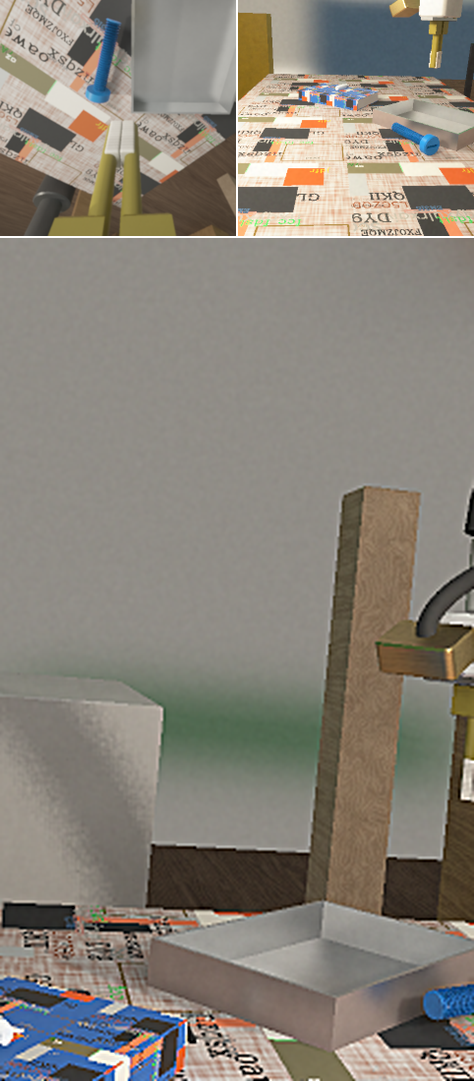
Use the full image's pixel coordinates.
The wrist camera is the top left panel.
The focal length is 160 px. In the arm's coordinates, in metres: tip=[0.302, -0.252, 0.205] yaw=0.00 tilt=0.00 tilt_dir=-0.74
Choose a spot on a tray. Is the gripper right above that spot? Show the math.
Tray: at (197, 15)
Going straight down, the gripper lands at: (128, 68)
Offset right in the picture: about 0.100 m
Offset up in the picture: about 0.072 m
Picture right, in the arm's axes = (cos(yaw), sin(yaw)) = (cos(0.00), sin(0.00)) = (1.000, 0.000)
Picture up, in the arm's axes = (-sin(yaw), cos(yaw)) = (0.000, 1.000)
Move = offset right * picture right + offset up * picture up = 0.100 * (1.000, 0.000) + 0.072 * (0.000, 1.000) = (0.100, 0.072) m
New position = tip + move = (0.302, -0.252) + (0.100, 0.072) = (0.402, -0.180) m
Length of the move = sqrt(0.100^2 + 0.072^2) = 0.123 m
Lined up (within 0.02 m)? 0.123 >= 0.02, so no
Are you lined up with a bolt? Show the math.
Bolt: at (104, 65)
Going straight down, the gripper lands at: (128, 68)
Offset right in the picture: about -0.032 m
Offset up in the picture: about 0.014 m
Picture right, in the arm's axes = (cos(yaw), sin(yaw)) = (cos(0.00), sin(0.00)) = (1.000, 0.000)
Picture up, in the arm's axes = (-sin(yaw), cos(yaw)) = (0.000, 1.000)
Move = offset right * picture right + offset up * picture up = -0.032 * (1.000, 0.000) + 0.014 * (0.000, 1.000) = (-0.032, 0.014) m
New position = tip + move = (0.302, -0.252) + (-0.032, 0.014) = (0.270, -0.238) m
Length of the move = sqrt((-0.032)^2 + 0.014^2) = 0.035 m
Lined up (within 0.02 m)? 0.035 >= 0.02, so no
